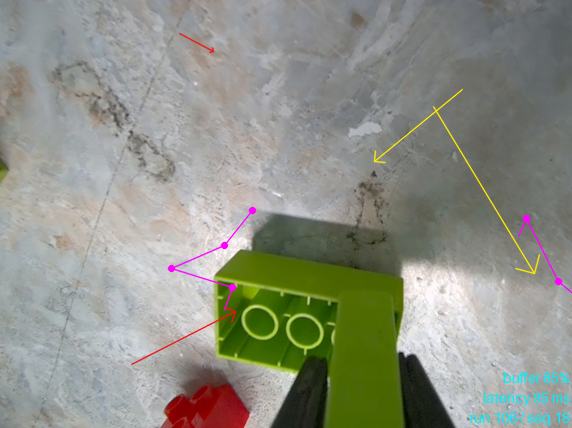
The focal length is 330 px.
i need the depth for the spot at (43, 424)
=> around 0.216 m
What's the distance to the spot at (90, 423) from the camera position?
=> around 0.205 m
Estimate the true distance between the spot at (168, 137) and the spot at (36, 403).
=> around 0.164 m
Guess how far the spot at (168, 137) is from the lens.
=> around 0.135 m
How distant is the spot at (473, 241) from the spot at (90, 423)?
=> around 0.212 m
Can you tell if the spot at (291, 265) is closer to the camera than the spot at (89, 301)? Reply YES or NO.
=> YES
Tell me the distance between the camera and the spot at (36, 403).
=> around 0.211 m
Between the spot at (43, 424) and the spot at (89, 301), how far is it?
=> around 0.088 m
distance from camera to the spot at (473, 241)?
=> around 0.111 m
